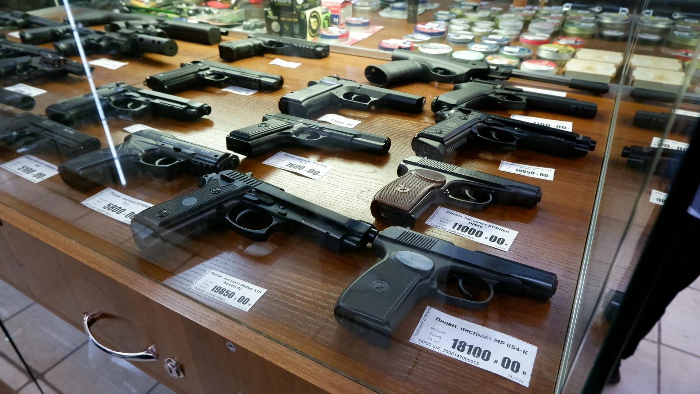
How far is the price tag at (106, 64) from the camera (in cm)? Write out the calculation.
Endpoints: (88, 62), (128, 63)
True size ≈ 8.5 cm
Apparent size = √((128 - 88)² + (63 - 62)²) = 40 px
Focal length ≈ 430 px
Depth = focal length · true size / apparent size = 430 · 8.5 / 40 = 91.4 cm
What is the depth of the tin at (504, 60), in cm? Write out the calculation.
Endpoints: (485, 58), (519, 63)
True size ≈ 6.6 cm
Apparent size = √((519 - 485)² + (63 - 58)²) = 34 px
Depth = focal length · true size / apparent size = 430 · 6.6 / 34 = 83.5 cm
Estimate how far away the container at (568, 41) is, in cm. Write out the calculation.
Endpoints: (554, 38), (584, 44)
True size ≈ 6.3 cm
Apparent size = √((584 - 554)² + (44 - 38)²) = 31 px
Depth = focal length · true size / apparent size = 430 · 6.3 / 31 = 87.4 cm
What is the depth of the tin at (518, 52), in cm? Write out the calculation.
Endpoints: (501, 47), (531, 57)
True size ≈ 6.2 cm
Apparent size = √((531 - 501)² + (57 - 47)²) = 32 px
Depth = focal length · true size / apparent size = 430 · 6.2 / 32 = 83.3 cm
